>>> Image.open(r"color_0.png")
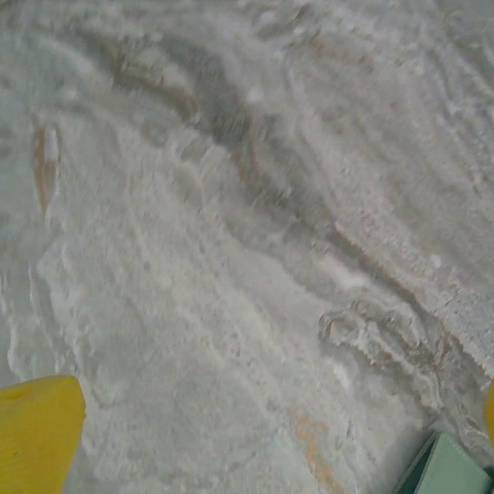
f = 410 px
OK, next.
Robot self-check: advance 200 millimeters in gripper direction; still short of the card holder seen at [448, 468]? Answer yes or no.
no
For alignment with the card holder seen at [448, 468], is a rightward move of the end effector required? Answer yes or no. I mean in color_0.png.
yes
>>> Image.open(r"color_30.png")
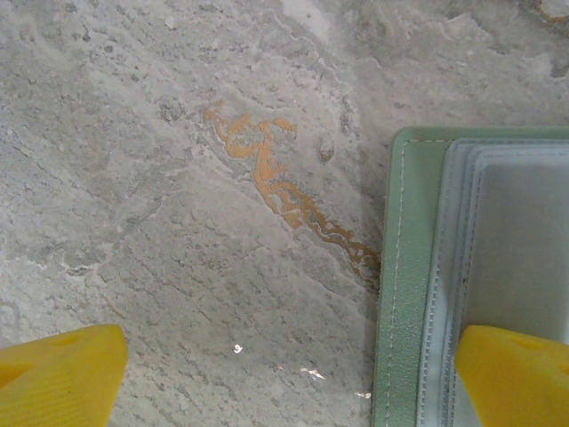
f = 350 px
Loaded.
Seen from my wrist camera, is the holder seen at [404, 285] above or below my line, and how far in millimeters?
up 14
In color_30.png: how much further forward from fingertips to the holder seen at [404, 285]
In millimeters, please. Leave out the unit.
8
